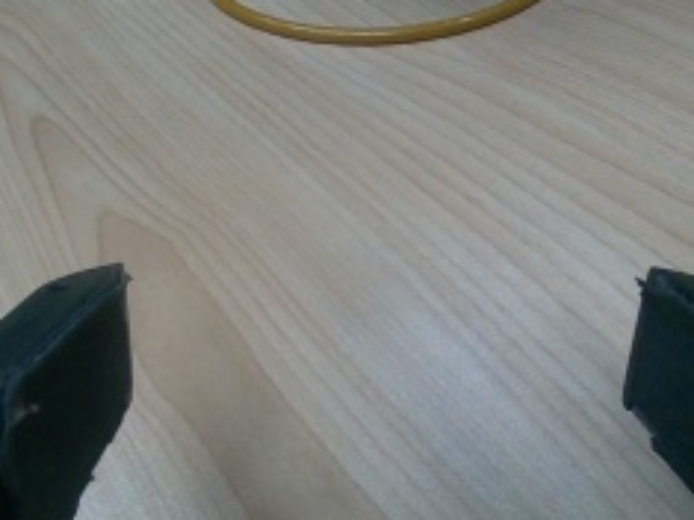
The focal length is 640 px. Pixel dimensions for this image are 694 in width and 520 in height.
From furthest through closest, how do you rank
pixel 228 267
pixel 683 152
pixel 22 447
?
pixel 683 152, pixel 228 267, pixel 22 447

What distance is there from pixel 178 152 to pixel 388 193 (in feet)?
0.219

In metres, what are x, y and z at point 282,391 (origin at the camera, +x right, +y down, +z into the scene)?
(-0.015, 0.029, 0.140)

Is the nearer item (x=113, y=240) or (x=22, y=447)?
(x=22, y=447)

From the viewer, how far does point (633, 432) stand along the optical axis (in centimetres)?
13.1

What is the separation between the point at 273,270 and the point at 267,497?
58mm

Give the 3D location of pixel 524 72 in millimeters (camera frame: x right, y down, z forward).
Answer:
(57, -61, 213)

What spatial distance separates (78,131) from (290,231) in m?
0.086

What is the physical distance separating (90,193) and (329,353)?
0.090 m

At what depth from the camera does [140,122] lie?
0.206 m

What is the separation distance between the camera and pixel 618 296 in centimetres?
15.3

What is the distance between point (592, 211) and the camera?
0.564ft

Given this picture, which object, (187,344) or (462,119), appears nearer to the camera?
(187,344)

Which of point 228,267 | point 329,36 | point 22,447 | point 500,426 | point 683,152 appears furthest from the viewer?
point 329,36

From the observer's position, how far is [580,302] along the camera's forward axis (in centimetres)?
15.3

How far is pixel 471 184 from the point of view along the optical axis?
0.180 metres

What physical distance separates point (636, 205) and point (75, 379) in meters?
0.149

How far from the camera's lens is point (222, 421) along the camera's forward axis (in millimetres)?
136

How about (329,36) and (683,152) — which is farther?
(329,36)

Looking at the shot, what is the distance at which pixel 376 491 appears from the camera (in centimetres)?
12.5

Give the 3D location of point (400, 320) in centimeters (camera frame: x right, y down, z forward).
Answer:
(1.2, 1.4, 15.1)

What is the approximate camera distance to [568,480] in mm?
125

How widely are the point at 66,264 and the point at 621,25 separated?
7.82 inches
